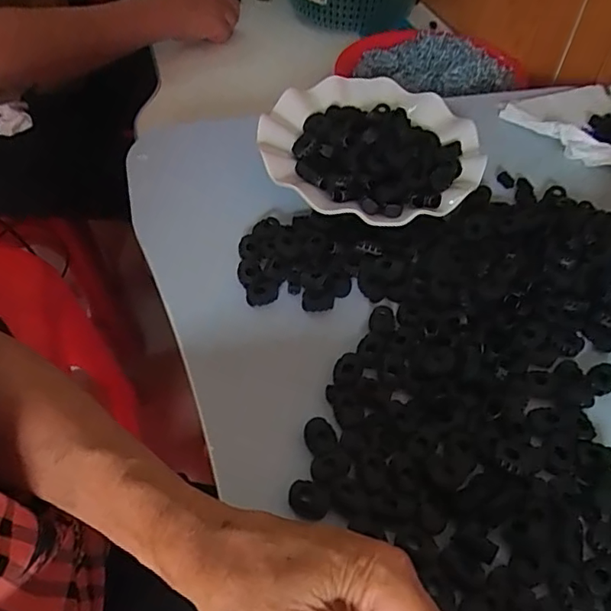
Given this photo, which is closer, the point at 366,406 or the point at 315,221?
the point at 366,406

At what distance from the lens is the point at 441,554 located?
0.27 metres

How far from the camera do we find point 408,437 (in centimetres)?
30.3

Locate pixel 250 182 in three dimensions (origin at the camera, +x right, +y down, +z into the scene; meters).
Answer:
(-0.049, -0.110, 0.486)

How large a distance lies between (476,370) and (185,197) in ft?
1.14

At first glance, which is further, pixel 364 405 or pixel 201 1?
pixel 201 1

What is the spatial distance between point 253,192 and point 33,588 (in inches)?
13.26

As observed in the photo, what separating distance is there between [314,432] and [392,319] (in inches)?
3.81

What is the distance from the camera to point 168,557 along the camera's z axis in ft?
0.70

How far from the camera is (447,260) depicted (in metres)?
0.39

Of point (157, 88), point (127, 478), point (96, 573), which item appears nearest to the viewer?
point (127, 478)

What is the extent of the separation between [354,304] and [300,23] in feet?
2.17

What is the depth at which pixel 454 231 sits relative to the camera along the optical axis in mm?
402

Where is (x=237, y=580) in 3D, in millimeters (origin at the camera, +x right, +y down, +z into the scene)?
(-24, 98, 195)

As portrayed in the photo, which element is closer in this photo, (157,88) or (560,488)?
(560,488)

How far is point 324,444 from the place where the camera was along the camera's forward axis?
29.9cm

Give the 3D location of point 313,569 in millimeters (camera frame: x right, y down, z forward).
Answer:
(3, 94, 194)

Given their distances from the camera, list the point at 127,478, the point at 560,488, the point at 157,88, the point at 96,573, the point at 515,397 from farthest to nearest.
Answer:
the point at 157,88
the point at 96,573
the point at 515,397
the point at 560,488
the point at 127,478

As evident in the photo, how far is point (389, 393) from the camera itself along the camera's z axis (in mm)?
321

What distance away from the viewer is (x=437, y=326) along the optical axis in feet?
1.14

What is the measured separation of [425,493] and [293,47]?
0.83 metres

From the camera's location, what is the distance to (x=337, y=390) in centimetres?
32.1

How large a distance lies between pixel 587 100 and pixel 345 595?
0.52 m
